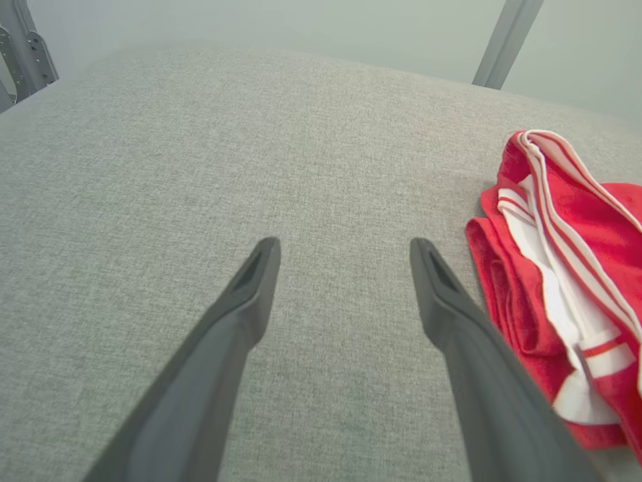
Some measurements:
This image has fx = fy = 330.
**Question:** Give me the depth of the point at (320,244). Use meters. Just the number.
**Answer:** 0.187

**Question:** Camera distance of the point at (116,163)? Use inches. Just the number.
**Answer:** 8.5

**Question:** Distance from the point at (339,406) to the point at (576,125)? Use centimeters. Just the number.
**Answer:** 39.4

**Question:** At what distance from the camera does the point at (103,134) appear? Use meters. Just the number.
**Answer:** 0.237

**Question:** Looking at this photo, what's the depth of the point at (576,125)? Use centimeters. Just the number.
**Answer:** 33.7

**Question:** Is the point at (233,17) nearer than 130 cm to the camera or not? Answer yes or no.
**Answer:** Yes

